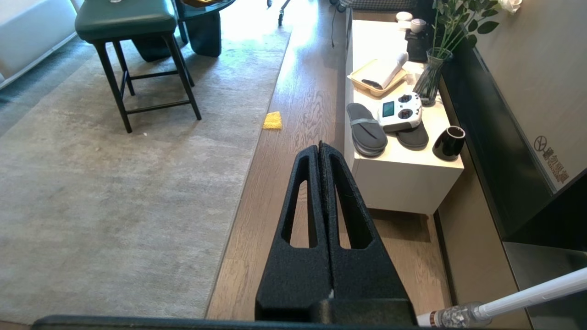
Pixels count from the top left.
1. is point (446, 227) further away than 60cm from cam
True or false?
True
